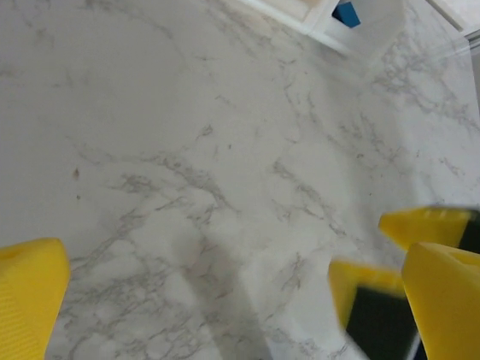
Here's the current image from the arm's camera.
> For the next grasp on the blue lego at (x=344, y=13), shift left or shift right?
right
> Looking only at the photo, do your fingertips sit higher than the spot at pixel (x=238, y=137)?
no
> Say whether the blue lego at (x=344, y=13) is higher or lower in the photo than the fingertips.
higher
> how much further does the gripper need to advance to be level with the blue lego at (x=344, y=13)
37.9 cm
